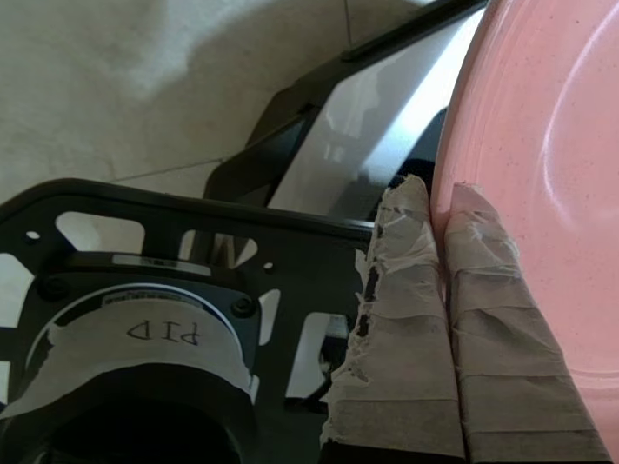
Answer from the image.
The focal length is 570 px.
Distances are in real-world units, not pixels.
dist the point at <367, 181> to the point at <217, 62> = 273 mm.
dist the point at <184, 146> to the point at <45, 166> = 153 mm.
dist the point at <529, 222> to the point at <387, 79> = 324 mm.
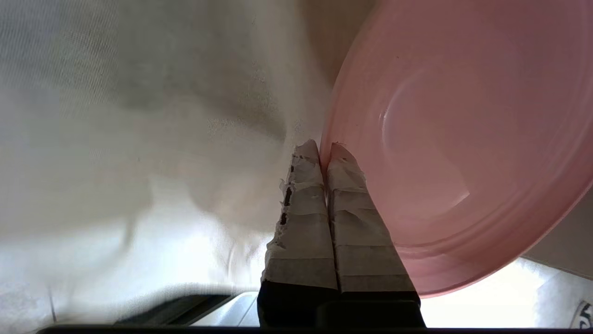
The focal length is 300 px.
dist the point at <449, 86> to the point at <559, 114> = 80 mm.
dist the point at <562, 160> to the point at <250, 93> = 202 mm.
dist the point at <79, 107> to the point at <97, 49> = 28 mm.
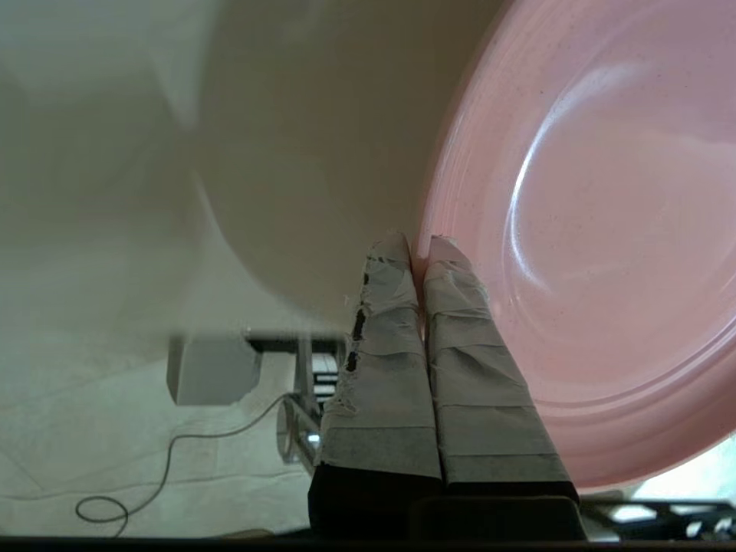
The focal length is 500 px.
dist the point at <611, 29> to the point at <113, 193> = 159 mm.
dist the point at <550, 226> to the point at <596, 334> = 54 mm.
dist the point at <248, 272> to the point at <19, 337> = 86 mm.
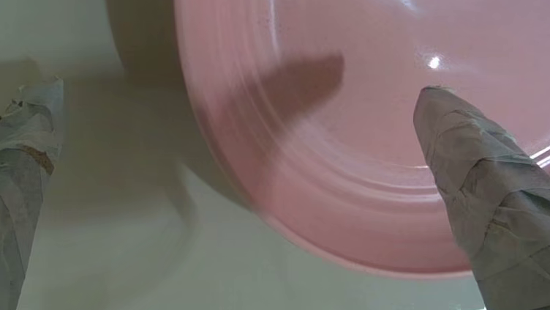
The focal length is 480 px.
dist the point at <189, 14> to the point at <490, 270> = 87 mm.
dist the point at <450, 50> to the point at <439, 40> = 6 mm.
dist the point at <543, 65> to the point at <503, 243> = 103 mm.
